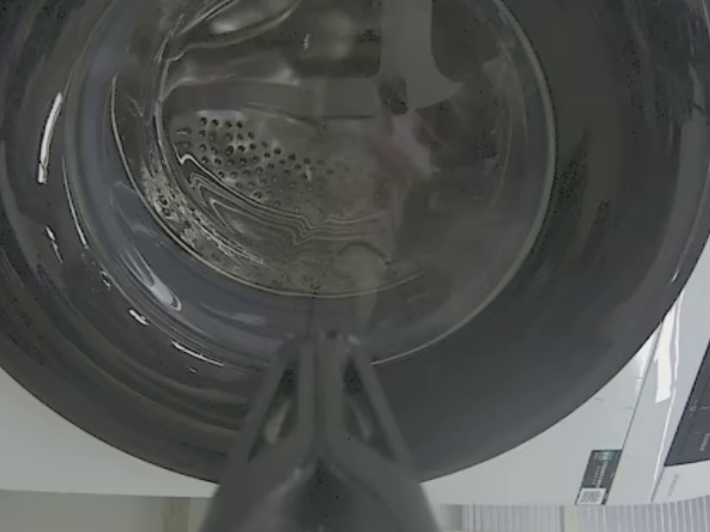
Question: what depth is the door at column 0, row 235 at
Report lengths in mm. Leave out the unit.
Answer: 439

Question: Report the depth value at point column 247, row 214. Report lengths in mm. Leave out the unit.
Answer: 518

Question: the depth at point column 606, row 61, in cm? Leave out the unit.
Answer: 38.5

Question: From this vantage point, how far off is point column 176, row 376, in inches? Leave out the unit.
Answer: 19.7

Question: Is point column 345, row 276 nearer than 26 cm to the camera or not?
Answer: No.

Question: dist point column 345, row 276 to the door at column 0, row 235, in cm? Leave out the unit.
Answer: 23.8

